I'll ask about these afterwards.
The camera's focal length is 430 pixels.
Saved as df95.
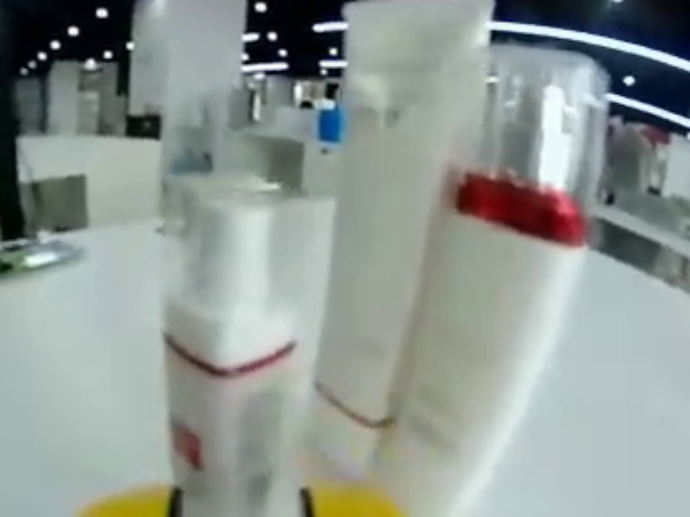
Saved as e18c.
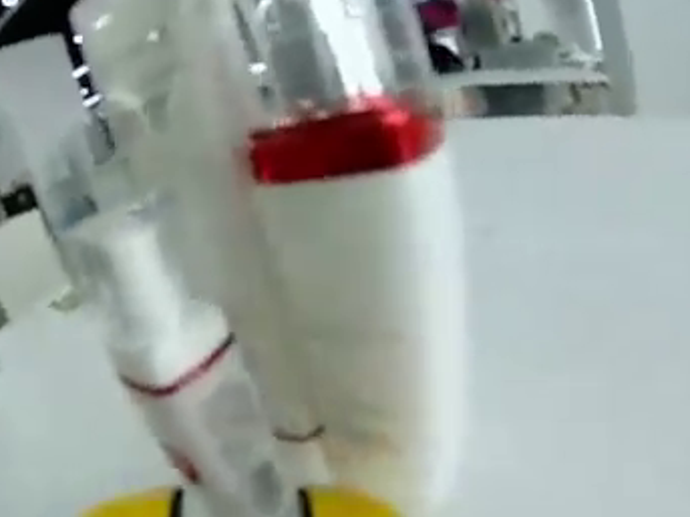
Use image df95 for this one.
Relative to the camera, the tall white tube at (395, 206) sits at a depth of 12.7 centimetres.
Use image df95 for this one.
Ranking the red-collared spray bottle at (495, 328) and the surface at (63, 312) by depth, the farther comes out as the surface at (63, 312).
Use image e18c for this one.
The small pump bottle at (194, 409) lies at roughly 9.2 centimetres from the camera.
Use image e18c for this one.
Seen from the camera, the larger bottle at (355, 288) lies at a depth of 8.3 centimetres.
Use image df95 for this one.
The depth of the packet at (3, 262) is 30.4 centimetres.
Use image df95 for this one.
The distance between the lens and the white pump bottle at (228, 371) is 9.3 centimetres.
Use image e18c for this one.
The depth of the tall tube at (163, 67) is 8.8 centimetres.
